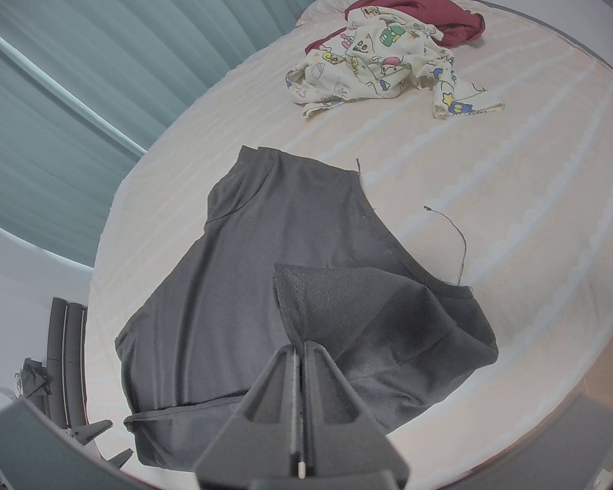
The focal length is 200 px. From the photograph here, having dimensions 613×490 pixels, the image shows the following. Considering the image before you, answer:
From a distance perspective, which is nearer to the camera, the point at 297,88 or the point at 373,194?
the point at 373,194

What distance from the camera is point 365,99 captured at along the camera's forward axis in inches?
11.39

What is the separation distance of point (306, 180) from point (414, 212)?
5.43 inches

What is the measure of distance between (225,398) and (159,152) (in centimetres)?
100.7

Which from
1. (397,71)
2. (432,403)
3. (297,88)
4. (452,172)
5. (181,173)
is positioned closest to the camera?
(432,403)

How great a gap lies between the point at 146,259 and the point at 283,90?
0.540 metres

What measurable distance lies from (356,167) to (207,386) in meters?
0.349

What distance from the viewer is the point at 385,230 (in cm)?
20.3

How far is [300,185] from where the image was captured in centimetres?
26.0

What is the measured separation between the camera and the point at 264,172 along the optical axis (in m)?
0.295

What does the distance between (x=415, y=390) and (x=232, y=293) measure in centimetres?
22.9

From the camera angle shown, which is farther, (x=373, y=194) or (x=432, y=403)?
(x=373, y=194)

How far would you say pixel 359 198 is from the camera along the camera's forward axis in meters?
0.224

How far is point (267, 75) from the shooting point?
0.528 metres

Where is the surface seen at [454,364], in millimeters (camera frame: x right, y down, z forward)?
(113, 90, 119)

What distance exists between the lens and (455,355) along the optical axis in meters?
0.121

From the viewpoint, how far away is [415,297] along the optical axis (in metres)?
0.149

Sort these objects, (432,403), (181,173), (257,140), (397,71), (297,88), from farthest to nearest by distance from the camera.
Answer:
1. (181,173)
2. (257,140)
3. (297,88)
4. (397,71)
5. (432,403)

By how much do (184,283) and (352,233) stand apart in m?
0.267

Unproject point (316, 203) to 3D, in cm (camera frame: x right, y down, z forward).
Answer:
(1.2, -5.0, 24.3)

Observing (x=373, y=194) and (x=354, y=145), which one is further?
(x=354, y=145)

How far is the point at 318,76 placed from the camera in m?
0.296

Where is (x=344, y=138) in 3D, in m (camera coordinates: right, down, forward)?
(0.058, -0.156, 0.275)
